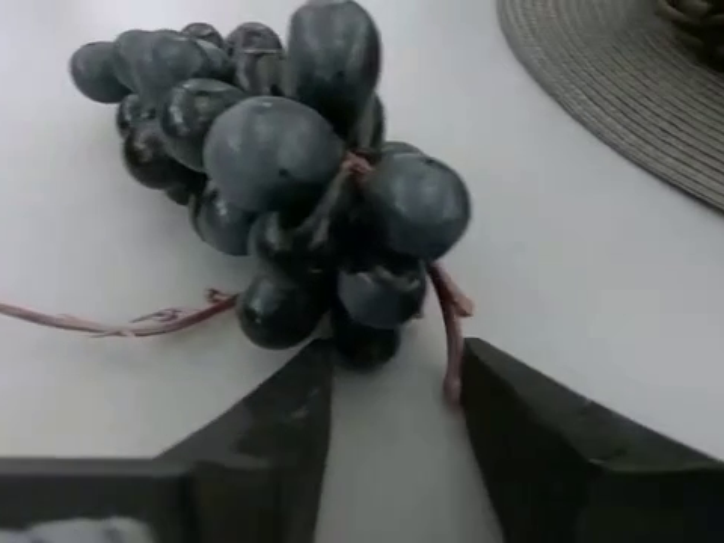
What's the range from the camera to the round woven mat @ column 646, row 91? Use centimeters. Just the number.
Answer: 17
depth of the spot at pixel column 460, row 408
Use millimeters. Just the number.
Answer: 102
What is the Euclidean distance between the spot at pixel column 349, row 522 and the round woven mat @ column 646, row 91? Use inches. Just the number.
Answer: 7
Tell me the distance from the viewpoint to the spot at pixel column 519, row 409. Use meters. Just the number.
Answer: 0.08
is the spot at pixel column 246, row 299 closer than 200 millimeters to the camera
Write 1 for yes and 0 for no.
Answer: 1
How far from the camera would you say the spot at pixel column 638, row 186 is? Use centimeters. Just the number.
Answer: 15
